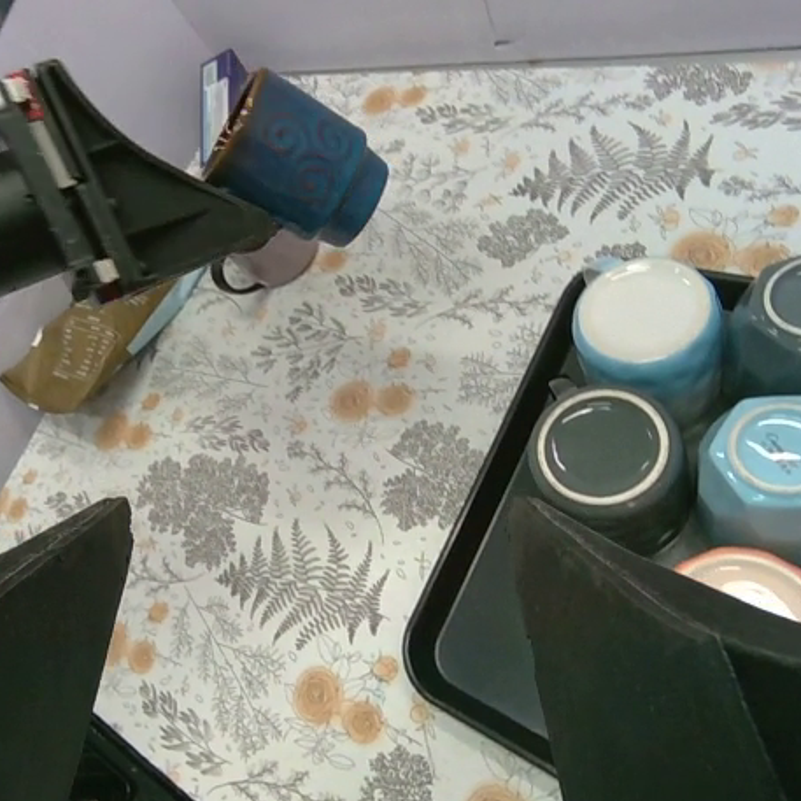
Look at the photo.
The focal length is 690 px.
> In a mirrored, selfie-style preview of this shot, which way from the pale blue mug at (649, 311) is the dark blue mug at (286, 156): right or left?
right
> If a line-scan sensor read this frame column by column starting from the left edge, which would it capture first, the dark blue mug at (286, 156) or the pale blue mug at (649, 311)?
the dark blue mug
